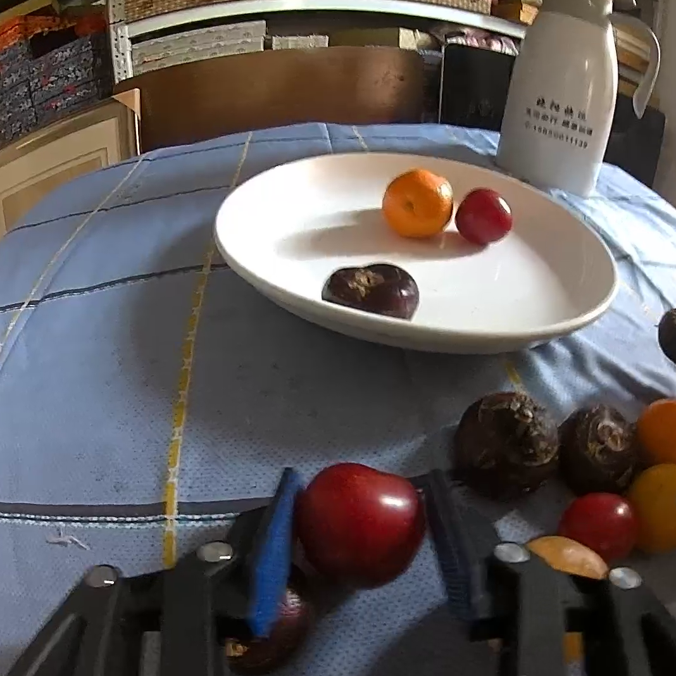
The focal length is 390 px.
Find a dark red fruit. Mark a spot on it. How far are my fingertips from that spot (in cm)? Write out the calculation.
Where the fingertips would meet: at (361, 485), depth ≈ 13.1 cm
Dark red fruit: at (358, 519), depth ≈ 9.8 cm
Forward = object depth - fingertip depth = 9.8 - 13.1 = -3.3 cm
Right of the fingertips ≈ -0.1 cm
Down from the fingertips ≈ 0.1 cm
Distance = √(forward² + right² + down²) = √((-3.3)² + (-0.1)² + 0.1²) = 3.3 cm
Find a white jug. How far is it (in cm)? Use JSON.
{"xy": [562, 93], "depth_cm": 30.1}
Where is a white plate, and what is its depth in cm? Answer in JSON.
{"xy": [305, 219], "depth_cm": 26.2}
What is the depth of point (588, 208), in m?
0.361
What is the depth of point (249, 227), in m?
0.226
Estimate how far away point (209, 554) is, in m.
0.075
